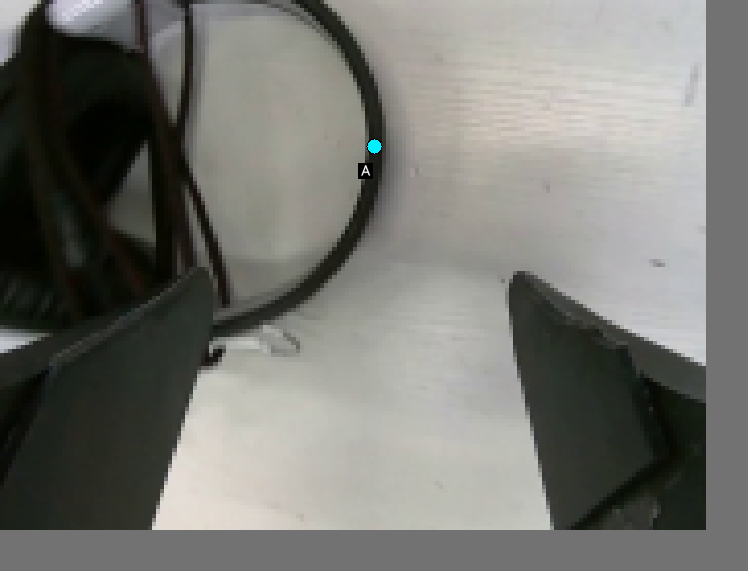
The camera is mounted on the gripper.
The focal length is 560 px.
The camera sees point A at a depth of 22 cm.
